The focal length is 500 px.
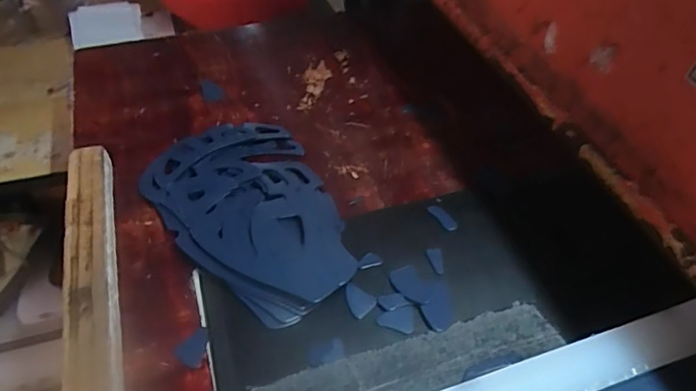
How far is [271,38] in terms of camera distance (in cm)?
71.2

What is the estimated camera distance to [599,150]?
0.37m

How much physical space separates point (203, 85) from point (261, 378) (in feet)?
1.23

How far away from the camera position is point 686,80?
1.060 ft

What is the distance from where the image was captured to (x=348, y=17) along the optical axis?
78.3 cm

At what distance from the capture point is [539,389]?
32.9cm

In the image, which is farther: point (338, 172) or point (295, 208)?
point (338, 172)

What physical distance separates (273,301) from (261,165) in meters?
0.16

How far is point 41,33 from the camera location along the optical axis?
1011 mm

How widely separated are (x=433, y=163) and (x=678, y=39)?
256 millimetres

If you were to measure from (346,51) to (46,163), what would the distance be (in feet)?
1.68

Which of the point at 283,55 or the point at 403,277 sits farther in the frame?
the point at 283,55

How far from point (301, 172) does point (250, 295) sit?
0.485 ft

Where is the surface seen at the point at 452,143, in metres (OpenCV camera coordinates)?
(0.115, -0.057, 0.555)

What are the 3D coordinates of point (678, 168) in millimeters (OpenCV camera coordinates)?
(224, -18, 339)

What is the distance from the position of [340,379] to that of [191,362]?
0.12 metres

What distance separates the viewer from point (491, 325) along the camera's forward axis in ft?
1.33

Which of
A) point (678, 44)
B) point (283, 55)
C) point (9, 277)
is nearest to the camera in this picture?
point (678, 44)

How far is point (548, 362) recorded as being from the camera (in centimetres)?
34.3

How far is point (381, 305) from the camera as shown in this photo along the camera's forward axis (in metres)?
0.41

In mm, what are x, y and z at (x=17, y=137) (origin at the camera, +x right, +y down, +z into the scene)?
(-551, -97, 836)

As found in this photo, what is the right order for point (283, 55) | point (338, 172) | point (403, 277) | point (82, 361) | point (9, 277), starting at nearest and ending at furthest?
point (82, 361)
point (403, 277)
point (338, 172)
point (283, 55)
point (9, 277)

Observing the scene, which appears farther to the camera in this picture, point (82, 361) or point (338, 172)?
point (338, 172)
